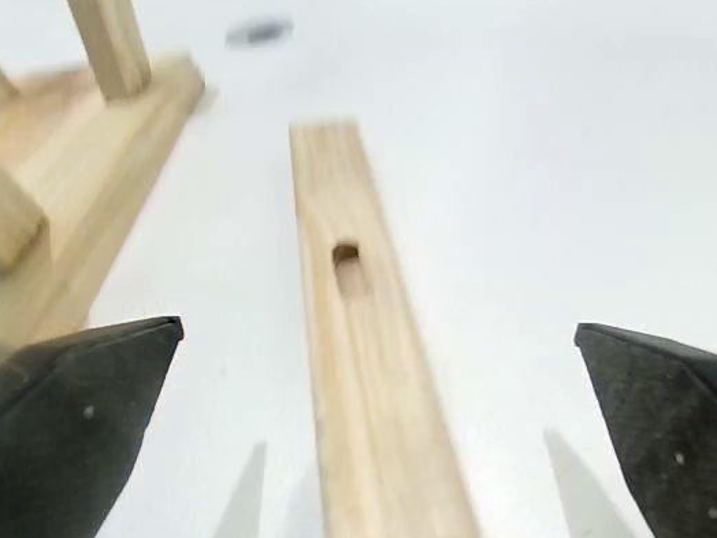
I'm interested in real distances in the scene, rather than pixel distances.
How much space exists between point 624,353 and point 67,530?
102 millimetres

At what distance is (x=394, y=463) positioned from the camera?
10.0cm

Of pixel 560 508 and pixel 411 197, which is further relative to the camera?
pixel 411 197

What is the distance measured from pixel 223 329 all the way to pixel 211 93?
19.6 centimetres

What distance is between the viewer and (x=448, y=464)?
9.8 centimetres

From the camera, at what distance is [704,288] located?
0.142 meters

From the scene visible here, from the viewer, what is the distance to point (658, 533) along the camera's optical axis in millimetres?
65

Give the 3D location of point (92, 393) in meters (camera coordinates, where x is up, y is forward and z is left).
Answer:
(-0.021, 0.072, 0.045)

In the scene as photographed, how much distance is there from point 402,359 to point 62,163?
0.206 meters

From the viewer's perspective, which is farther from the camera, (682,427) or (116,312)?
(116,312)

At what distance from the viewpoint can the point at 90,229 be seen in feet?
0.623

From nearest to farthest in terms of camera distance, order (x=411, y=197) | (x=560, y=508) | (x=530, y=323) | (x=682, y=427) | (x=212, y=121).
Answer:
(x=682, y=427) → (x=560, y=508) → (x=530, y=323) → (x=411, y=197) → (x=212, y=121)

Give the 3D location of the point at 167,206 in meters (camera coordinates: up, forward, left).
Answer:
(0.031, 0.217, 0.095)

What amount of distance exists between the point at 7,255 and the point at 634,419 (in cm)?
21.5

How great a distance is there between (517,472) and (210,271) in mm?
140

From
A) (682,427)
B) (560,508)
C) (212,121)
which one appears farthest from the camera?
(212,121)

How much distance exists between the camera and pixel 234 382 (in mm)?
143

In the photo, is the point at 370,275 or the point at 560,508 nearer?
the point at 560,508

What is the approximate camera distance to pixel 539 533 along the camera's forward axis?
0.336 ft

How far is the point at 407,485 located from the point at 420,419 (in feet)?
0.056

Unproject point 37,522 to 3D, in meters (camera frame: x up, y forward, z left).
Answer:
(-0.037, 0.060, 0.047)

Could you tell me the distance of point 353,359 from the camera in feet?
0.398

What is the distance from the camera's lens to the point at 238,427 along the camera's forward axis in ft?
0.438
